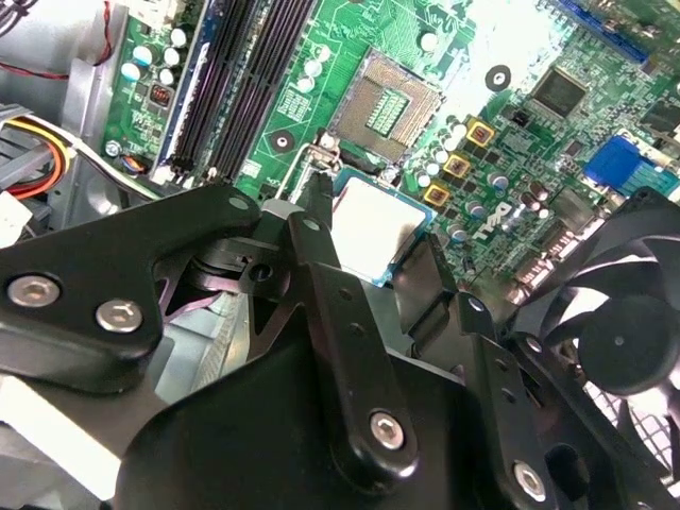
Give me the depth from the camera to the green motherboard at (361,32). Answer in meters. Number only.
0.183
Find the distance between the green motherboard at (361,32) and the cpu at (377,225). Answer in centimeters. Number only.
9.3
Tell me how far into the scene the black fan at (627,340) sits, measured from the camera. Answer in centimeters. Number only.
14.8
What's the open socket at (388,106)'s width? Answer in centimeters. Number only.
4.1
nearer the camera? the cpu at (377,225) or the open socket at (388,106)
cpu
